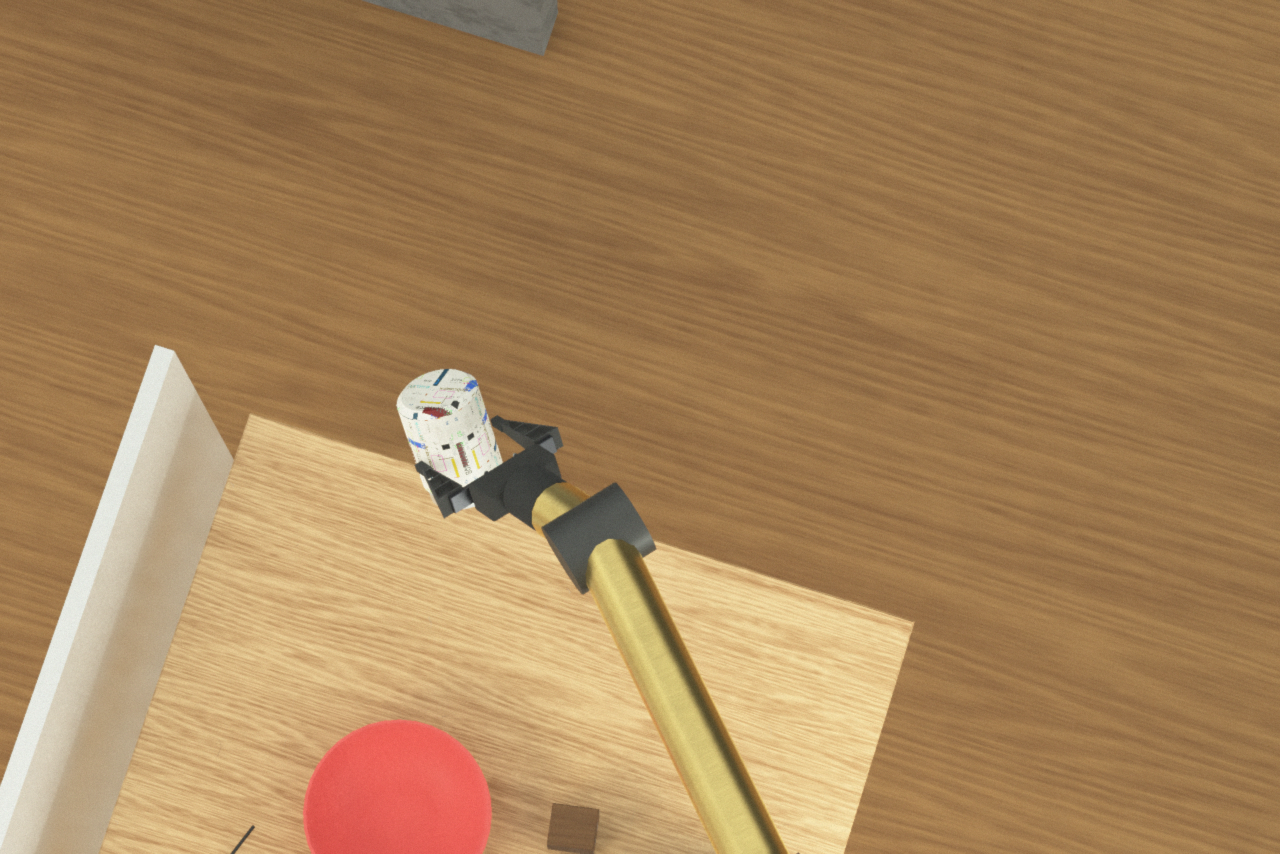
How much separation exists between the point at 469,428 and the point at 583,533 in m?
0.235

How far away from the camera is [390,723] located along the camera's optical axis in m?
3.803

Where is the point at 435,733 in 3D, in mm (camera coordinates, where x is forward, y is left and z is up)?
(3809, 204, -306)

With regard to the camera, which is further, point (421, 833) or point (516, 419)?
point (516, 419)

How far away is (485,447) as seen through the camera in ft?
12.030

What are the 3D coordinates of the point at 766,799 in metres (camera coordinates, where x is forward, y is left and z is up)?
(3.849, -0.127, -0.375)

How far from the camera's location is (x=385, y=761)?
12.610 ft

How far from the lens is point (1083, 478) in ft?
15.945

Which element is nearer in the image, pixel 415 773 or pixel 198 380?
pixel 415 773

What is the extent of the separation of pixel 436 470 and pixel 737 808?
1.809 feet

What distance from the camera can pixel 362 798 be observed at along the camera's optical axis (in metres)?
3.843

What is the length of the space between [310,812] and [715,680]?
43.0 centimetres

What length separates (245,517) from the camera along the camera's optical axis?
3.903 meters

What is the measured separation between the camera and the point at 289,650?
3.877 meters

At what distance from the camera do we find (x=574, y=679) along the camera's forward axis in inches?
152.43

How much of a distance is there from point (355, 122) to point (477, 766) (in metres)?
1.381
